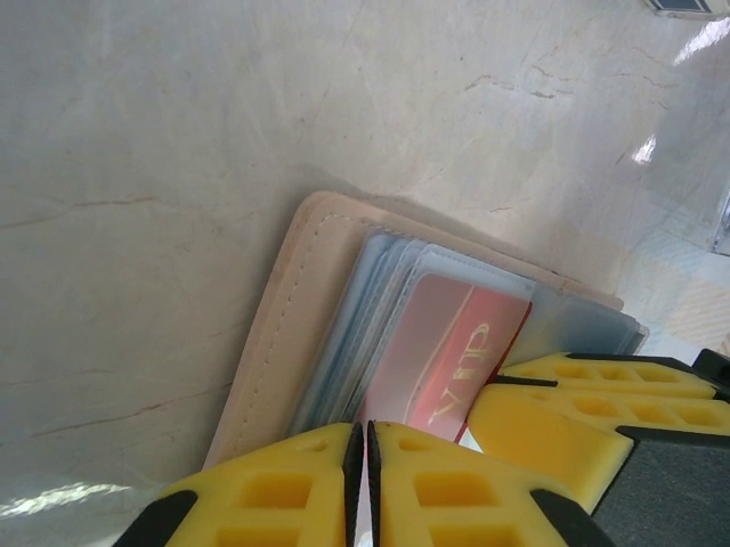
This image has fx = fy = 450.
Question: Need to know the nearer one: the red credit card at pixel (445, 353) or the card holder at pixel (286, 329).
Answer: the card holder

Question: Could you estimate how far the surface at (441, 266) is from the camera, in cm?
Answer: 9.8cm

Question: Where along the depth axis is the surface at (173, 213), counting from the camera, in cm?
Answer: 6.1cm

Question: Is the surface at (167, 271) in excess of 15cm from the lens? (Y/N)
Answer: N

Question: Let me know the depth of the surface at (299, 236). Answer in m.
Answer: 0.074m

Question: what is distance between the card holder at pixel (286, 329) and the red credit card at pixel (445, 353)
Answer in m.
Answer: 0.045m

